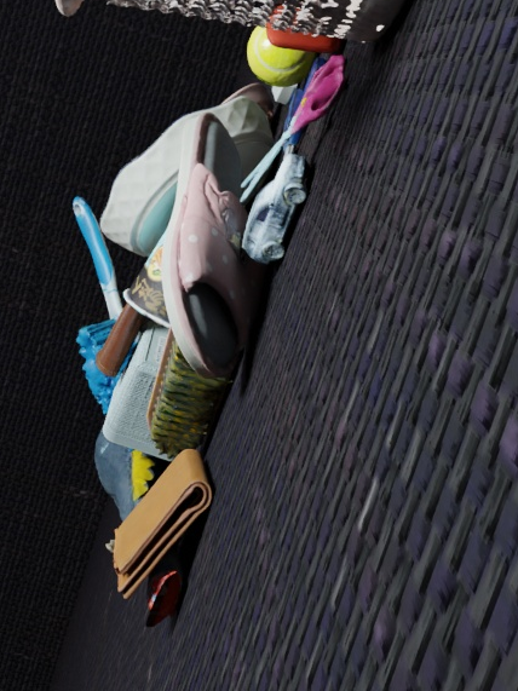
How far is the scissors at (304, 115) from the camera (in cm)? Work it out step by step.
Opposite edges: (339, 54), (243, 203)
Real size across the line of sight ≈ 13.3 cm
Apparent size = √((339 - 243)² + (203 - 54)²) = 177 px
Focal length ≈ 1110 px
Depth = focal length · real size / apparent size = 1110 · 13.3 / 177 = 83.4 cm
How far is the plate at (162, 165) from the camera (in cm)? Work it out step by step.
Opposite edges: (105, 236), (264, 107)
Real size across the line of sight ≈ 20.8 cm
Apparent size = √((264 - 105)² + (236 - 107)²) = 205 px
Depth = focal length · real size / apparent size = 1110 · 20.8 / 205 = 112.6 cm
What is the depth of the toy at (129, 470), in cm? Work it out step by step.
Opposite edges: (96, 437), (165, 467)
Real size across the line of sight ≈ 9.3 cm
Apparent size = √((165 - 96)² + (467 - 437)²) = 75 px
Depth = focal length · real size / apparent size = 1110 · 9.3 / 75 = 137.6 cm
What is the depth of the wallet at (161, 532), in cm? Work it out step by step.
Opposite edges: (205, 467), (114, 571)
Real size across the line of sight ≈ 11.0 cm
Apparent size = √((205 - 114)² + (571 - 467)²) = 138 px
Depth = focal length · real size / apparent size = 1110 · 11.0 / 138 = 88.5 cm
